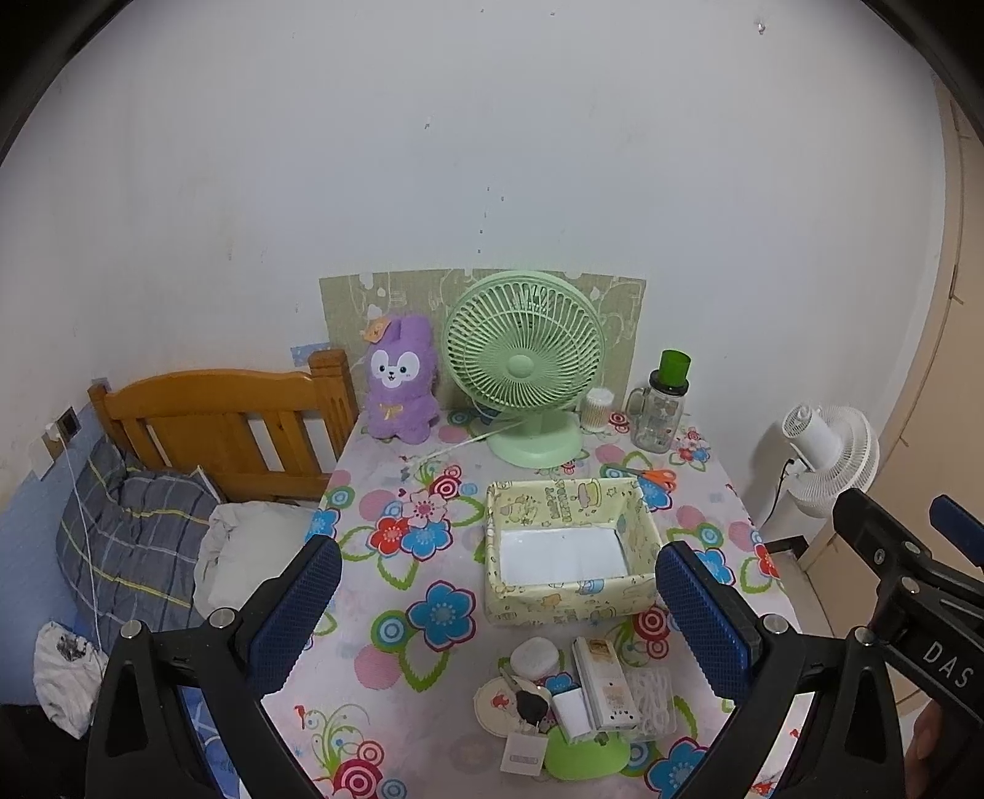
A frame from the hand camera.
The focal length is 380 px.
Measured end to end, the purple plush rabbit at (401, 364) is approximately 21.9 cm.
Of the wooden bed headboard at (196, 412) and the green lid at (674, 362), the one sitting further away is the wooden bed headboard.
